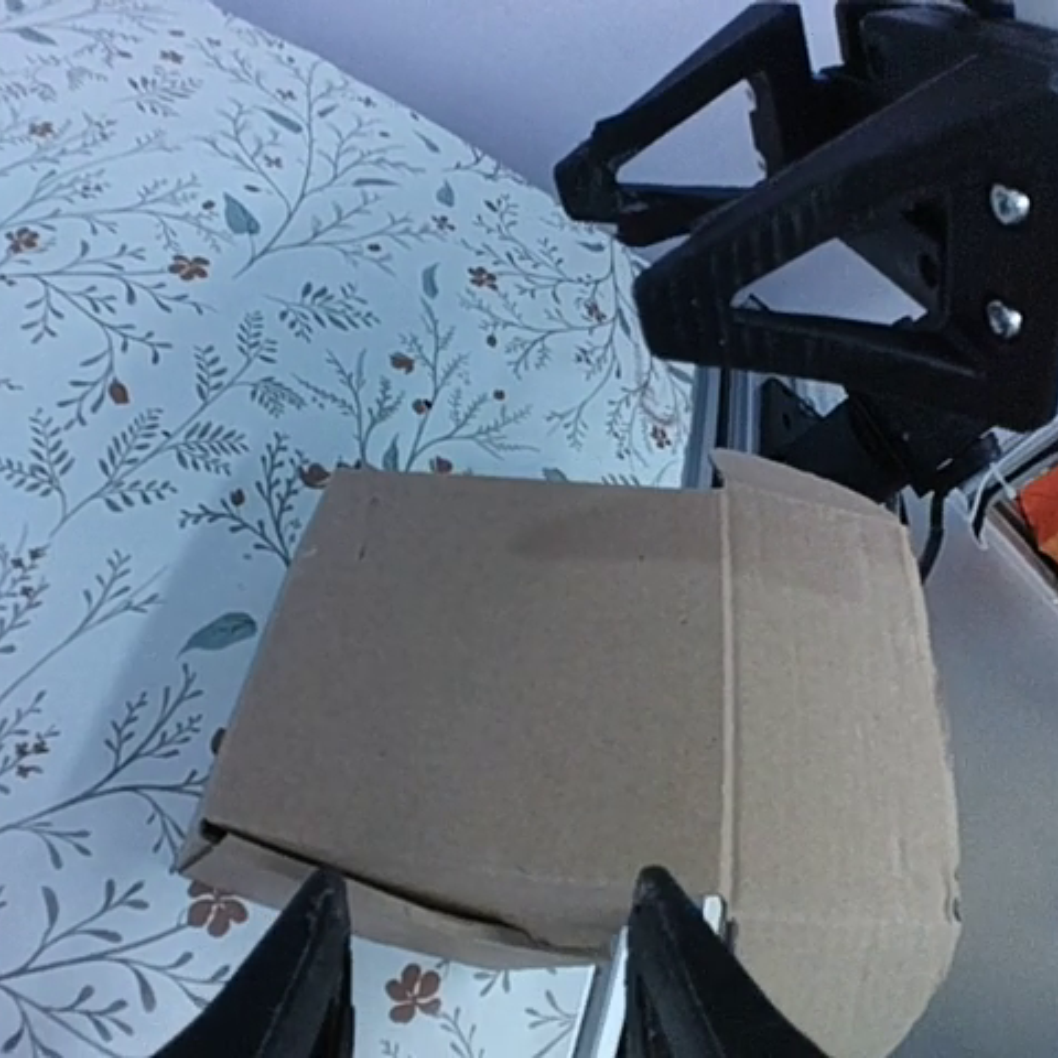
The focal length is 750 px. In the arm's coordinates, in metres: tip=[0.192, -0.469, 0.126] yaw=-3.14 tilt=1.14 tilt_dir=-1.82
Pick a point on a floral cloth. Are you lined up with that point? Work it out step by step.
Floral cloth: pixel (135, 274)
Where the gripper would land, going straight down: (271, 942)
Offset right in the picture ≈ -0.104 m
Offset up in the picture ≈ 0.235 m
Picture right, in the arm's axes = (cos(yaw), sin(yaw)) = (cos(-3.14), sin(-3.14)) = (-1.000, -0.002)
Picture up, in the arm's axes = (-sin(yaw), cos(yaw)) = (0.002, -1.000)
Move = offset right × picture right + offset up × picture up = -0.104 × (-1.000, -0.002) + 0.235 × (0.002, -1.000) = (0.104, -0.235) m
Target = tip + move = (0.192, -0.469) + (0.104, -0.235) = (0.296, -0.704) m
Distance to move = √(0.104² + (-0.235)²) = 0.257 m
Lined up (within 0.02 m)? 0.257 ≥ 0.02, so no
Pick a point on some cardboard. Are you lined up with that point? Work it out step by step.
Cardboard: pixel (523, 693)
Where the gripper would land, going straight down: (271, 942)
Offset right in the picture ≈ 0.023 m
Offset up in the picture ≈ 0.049 m
Picture right, in the arm's axes = (cos(yaw), sin(yaw)) = (cos(-3.14), sin(-3.14)) = (-1.000, -0.002)
Picture up, in the arm's axes = (-sin(yaw), cos(yaw)) = (0.002, -1.000)
Move = offset right × picture right + offset up × picture up = 0.023 × (-1.000, -0.002) + 0.049 × (0.002, -1.000) = (-0.023, -0.049) m
Target = tip + move = (0.192, -0.469) + (-0.023, -0.049) = (0.169, -0.518) m
Distance to move = √((-0.023)² + (-0.049)²) = 0.054 m
Lined up (within 0.02 m)? 0.054 ≥ 0.02, so no
